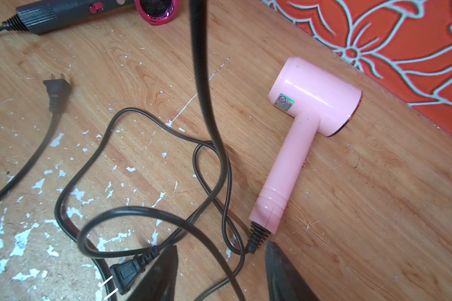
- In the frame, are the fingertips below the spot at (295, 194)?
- Yes.
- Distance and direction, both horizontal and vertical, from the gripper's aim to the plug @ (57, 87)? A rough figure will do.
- You'd go 229 millimetres to the left and 48 millimetres up.
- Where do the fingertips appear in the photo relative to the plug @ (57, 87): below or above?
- The fingertips appear below the plug @ (57, 87) in the photo.
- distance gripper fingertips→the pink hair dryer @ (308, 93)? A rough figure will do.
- About 233 millimetres from the pink hair dryer @ (308, 93).
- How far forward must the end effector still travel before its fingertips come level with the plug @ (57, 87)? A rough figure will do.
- Close to 195 millimetres.
